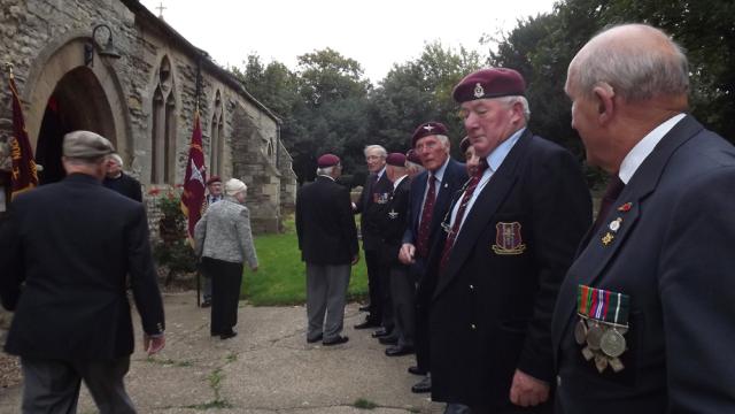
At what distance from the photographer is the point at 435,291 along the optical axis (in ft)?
9.04

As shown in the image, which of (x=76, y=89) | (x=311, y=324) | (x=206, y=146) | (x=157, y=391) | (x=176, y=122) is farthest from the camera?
(x=206, y=146)

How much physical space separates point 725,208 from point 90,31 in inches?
366

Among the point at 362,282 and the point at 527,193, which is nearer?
the point at 527,193

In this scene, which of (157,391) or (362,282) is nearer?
(157,391)

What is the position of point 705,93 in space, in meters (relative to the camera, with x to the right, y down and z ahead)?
(9.17, -3.07, 14.96)

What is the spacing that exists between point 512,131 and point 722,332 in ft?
5.79

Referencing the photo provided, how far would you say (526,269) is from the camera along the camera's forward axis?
8.27 feet

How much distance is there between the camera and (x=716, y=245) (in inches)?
44.1

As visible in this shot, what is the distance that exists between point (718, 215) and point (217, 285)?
6254 millimetres

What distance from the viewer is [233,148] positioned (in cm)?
2036

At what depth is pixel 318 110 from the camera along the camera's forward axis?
1613 inches

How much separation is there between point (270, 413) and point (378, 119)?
33058mm

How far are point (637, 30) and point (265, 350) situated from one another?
5565mm

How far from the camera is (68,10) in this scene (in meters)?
7.80

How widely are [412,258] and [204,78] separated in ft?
42.5

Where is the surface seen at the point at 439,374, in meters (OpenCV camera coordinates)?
(0.36, 0.83, 2.75)

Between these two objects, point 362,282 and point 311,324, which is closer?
point 311,324

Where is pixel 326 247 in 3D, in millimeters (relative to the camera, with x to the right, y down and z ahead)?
(-488, 488, 6598)

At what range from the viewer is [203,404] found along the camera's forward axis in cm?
467

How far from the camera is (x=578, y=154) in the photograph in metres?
21.8

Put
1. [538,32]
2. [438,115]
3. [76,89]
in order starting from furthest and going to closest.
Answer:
[438,115] > [538,32] > [76,89]

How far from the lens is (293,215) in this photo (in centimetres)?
2581
